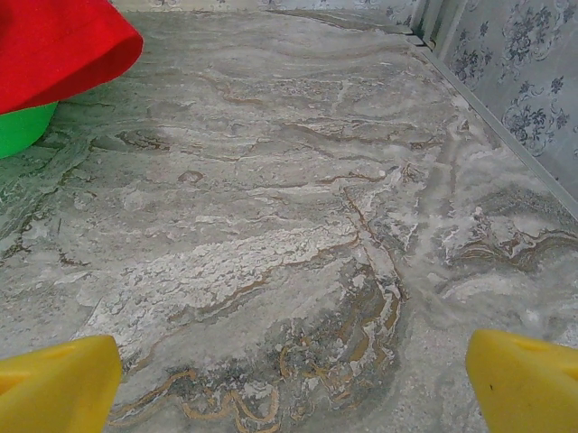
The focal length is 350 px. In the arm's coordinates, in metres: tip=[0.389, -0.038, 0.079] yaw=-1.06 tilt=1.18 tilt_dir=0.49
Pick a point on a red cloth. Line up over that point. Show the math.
Red cloth: at (63, 47)
Spot straight below the gripper: (285, 411)
Error right in the image ~ -0.104 m
Error up in the image ~ 0.126 m
Image right, in the arm's axes = (cos(yaw), sin(yaw)) = (cos(-1.06), sin(-1.06)) = (0.489, -0.872)
Image up, in the arm's axes = (-sin(yaw), cos(yaw)) = (0.872, 0.489)
Move = error right * image right + error up * image up = -0.104 * (0.489, -0.872) + 0.126 * (0.872, 0.489) = (0.059, 0.152) m
Goal = tip + move = (0.389, -0.038) + (0.059, 0.152) = (0.448, 0.114) m
Distance to move = sqrt(0.059**2 + 0.152**2) = 0.163 m
Lined up to begin with (within 0.02 m)? 0.163 >= 0.02, so no
